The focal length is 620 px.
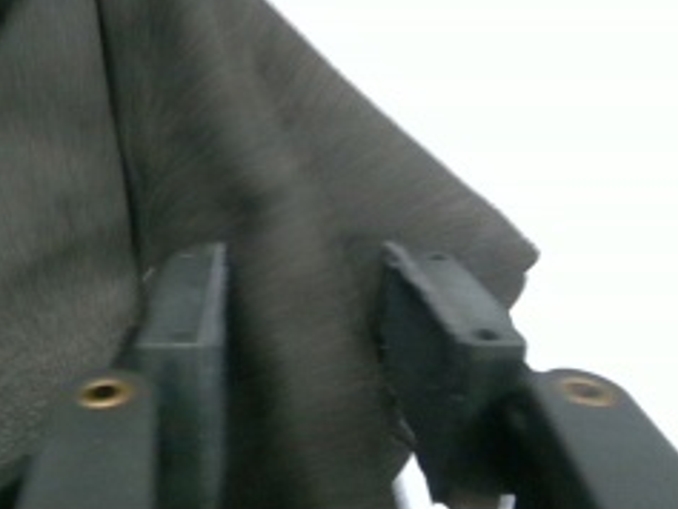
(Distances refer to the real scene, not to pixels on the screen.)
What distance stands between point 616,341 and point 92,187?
216mm

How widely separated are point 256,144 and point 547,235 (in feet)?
0.58

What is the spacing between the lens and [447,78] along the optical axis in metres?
0.26

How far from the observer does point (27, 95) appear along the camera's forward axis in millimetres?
102

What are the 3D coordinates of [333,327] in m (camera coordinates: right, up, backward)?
(-0.001, -0.012, -0.100)

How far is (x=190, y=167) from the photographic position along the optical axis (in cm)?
10.5

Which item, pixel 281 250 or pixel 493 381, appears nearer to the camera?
pixel 493 381

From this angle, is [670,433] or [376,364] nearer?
[376,364]

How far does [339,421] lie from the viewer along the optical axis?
9.8 centimetres

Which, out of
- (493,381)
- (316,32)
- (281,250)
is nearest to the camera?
(493,381)

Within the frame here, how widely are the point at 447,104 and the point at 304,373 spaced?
180mm

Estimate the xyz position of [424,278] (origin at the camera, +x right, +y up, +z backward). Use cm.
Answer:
(1.2, -0.3, -9.2)

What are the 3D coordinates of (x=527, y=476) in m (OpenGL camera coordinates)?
(0.020, -0.024, -0.069)

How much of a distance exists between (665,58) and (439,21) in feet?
0.38

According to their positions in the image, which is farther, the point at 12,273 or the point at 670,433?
the point at 670,433

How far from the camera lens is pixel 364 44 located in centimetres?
24.7

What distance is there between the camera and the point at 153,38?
0.11 m

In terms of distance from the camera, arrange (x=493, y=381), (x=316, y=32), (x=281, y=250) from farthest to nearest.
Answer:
(x=316, y=32) → (x=281, y=250) → (x=493, y=381)

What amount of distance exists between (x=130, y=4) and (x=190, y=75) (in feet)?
0.06

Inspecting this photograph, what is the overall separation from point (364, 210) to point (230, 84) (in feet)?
0.10

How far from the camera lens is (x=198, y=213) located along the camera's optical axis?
105 millimetres

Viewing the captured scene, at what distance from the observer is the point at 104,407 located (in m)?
0.06

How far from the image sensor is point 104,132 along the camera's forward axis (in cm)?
10.3
